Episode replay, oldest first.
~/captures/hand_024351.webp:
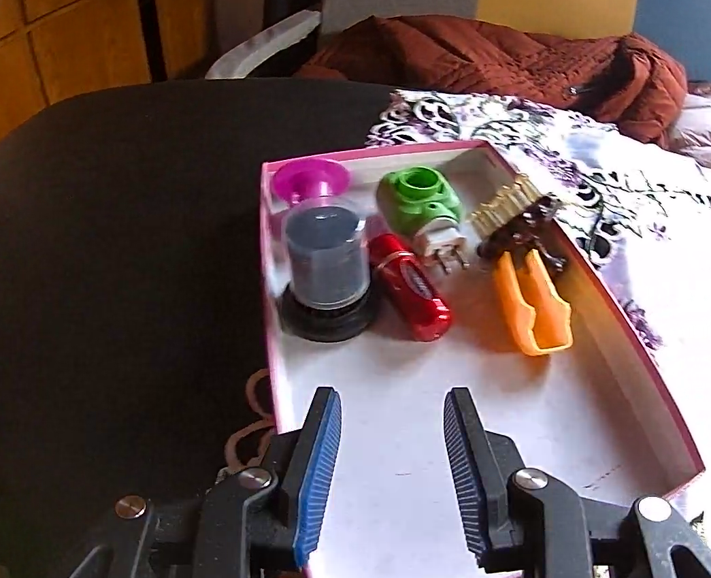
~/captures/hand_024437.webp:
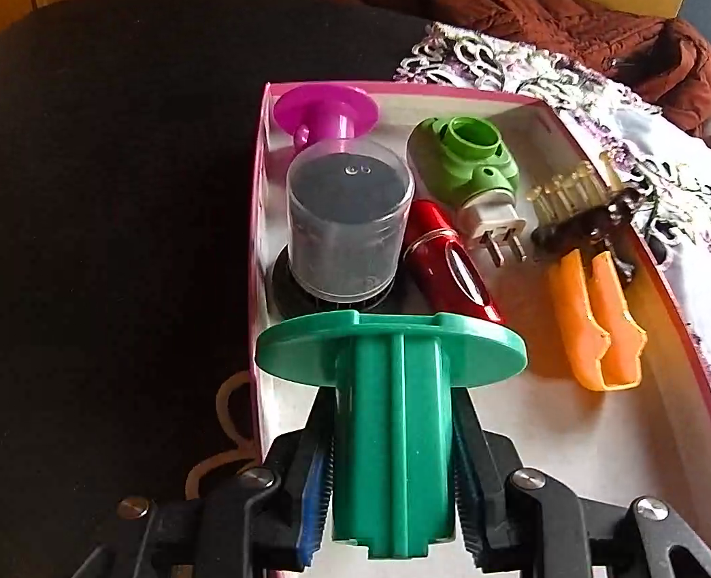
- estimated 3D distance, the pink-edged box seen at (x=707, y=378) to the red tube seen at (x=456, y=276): 0.13 m
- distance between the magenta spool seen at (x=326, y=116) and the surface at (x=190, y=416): 0.15 m
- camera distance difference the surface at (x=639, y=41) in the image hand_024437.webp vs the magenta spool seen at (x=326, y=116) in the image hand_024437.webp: 0.30 m
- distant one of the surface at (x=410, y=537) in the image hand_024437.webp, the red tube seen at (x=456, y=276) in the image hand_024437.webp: the red tube seen at (x=456, y=276) in the image hand_024437.webp
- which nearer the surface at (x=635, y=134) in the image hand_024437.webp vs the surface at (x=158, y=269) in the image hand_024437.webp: the surface at (x=158, y=269) in the image hand_024437.webp
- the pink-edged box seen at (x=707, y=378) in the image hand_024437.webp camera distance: 0.14 m
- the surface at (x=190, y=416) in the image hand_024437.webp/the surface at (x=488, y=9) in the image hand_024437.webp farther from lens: the surface at (x=488, y=9) in the image hand_024437.webp
